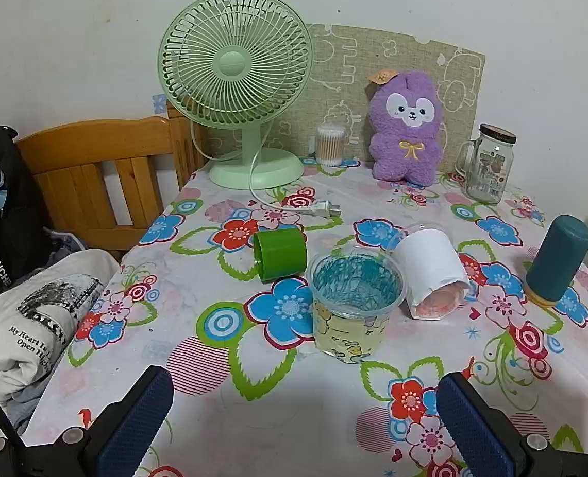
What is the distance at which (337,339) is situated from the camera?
0.762 ft

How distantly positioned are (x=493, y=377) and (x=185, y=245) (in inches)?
14.89

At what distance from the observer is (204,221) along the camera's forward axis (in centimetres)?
43.7

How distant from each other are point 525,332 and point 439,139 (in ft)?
1.518

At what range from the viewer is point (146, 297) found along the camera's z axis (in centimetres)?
31.0

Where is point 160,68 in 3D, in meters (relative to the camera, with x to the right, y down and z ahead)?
(-0.191, -0.250, 0.380)

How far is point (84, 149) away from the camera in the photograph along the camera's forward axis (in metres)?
0.631

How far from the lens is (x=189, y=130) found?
59.8 cm

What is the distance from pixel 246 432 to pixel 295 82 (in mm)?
427

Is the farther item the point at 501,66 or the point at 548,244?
the point at 501,66

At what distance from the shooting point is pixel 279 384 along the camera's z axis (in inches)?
9.08

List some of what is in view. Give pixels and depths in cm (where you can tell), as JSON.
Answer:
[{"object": "green cup", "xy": [279, 254], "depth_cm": 31.0}, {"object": "flowered tablecloth", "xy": [300, 440], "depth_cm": 19.1}, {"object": "white-wrapped cup", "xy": [430, 272], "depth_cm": 26.2}, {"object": "dark teal cup", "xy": [556, 262], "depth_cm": 26.7}, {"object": "upright clear plastic cup", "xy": [355, 308]}]

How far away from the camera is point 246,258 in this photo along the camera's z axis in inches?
14.44

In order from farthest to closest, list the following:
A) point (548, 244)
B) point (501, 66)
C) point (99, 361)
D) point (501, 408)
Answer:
point (501, 66)
point (548, 244)
point (99, 361)
point (501, 408)

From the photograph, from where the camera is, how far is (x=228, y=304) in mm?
304

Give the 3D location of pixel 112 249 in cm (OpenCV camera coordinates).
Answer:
(-51.6, 1.8, 79.4)

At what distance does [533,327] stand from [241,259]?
347 mm

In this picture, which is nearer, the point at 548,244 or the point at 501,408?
the point at 501,408
